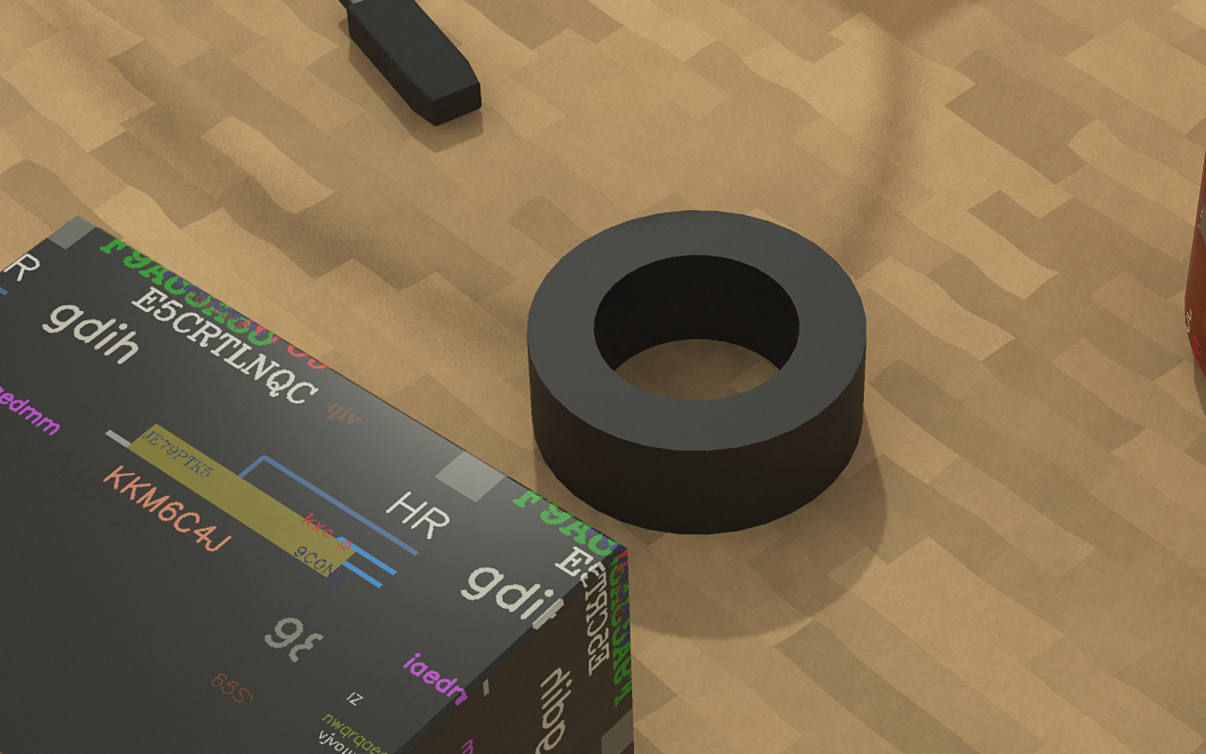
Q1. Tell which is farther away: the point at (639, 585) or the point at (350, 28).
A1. the point at (350, 28)

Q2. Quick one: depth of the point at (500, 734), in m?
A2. 0.412 meters

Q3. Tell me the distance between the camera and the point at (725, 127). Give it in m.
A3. 0.566 meters

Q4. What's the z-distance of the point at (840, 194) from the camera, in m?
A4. 0.554 meters

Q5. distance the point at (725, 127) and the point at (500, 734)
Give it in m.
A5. 0.182 meters

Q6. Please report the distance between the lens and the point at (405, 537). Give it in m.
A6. 0.417 meters

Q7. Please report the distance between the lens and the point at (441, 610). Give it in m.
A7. 0.408 meters

